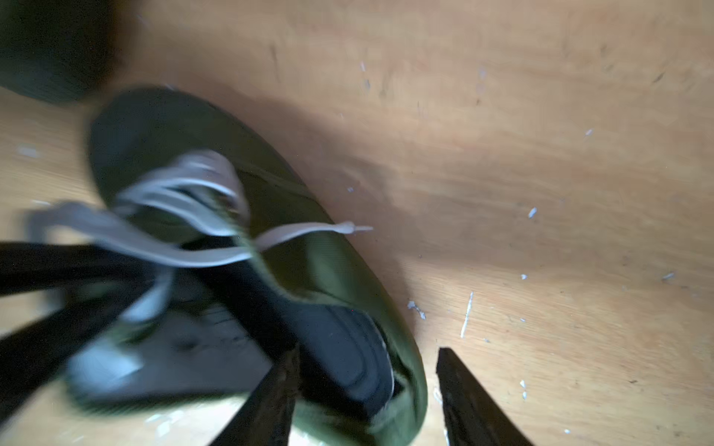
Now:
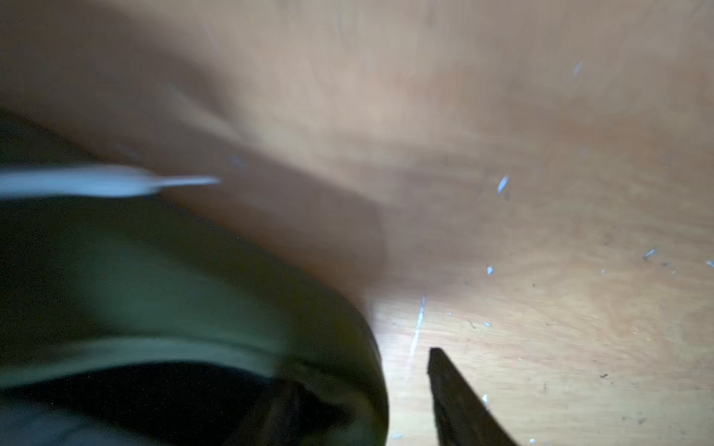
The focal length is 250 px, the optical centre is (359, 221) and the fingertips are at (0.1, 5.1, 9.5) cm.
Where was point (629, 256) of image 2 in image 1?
[648, 277]
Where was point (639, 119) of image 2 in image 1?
[646, 168]
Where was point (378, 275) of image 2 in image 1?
[437, 271]
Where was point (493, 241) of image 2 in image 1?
[526, 254]
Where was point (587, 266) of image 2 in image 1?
[609, 282]
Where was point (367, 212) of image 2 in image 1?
[430, 226]
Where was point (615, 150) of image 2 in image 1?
[626, 191]
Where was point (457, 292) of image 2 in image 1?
[497, 291]
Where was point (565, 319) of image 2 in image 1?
[591, 325]
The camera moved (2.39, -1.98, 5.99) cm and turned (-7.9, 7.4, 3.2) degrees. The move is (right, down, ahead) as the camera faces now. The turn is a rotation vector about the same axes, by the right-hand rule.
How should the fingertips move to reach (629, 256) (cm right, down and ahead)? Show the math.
Match in image 1: (648, 277)
Lens distortion: small
With the camera's turn undone = (648, 277) rotated by (7.9, -7.4, -3.2) degrees = (580, 224)
Disparity in x = 580 − 629 = -49 px
Pixels from centre = 580 − 359 = 221 px
Depth = (focal length × move right − pixels from centre × move ahead) ÷ disparity = (250 × 2.39 − 221 × 5.99) ÷ (-49) = (597.5 − 1323.79) ÷ (-49) = -726.29 ÷ (-49) = 14.8 cm
Right of the camera ≈ 16.1 cm
Down from the camera ≈ 1.9 cm
Offset = (right, down, depth) − fingertips = (16.1, 1.9, 14.8) − (0.1, 5.1, 9.5) = (16.0, -3.2, 5.3) cm
Between the fingers? no
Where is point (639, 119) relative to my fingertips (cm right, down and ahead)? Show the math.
Match in image 1: (646, 168)
Lens distortion: small
With the camera's turn undone = (646, 168) rotated by (7.9, -7.4, -3.2) degrees = (586, 126)
Disparity in x = 586 − 639 = -53 px
Pixels from centre = 586 − 359 = 227 px
Depth = (focal length × move right − pixels from centre × move ahead) ÷ disparity = (250 × 2.39 − 227 × 5.99) ÷ (-53) = (597.5 − 1359.73) ÷ (-53) = -762.23 ÷ (-53) = 14.4 cm
Right of the camera ≈ 16.2 cm
Down from the camera ≈ -5.5 cm
Offset = (right, down, depth) − fingertips = (16.2, -5.5, 14.4) − (0.1, 5.1, 9.5) = (16.1, -10.6, 4.9) cm
Between the fingers? no
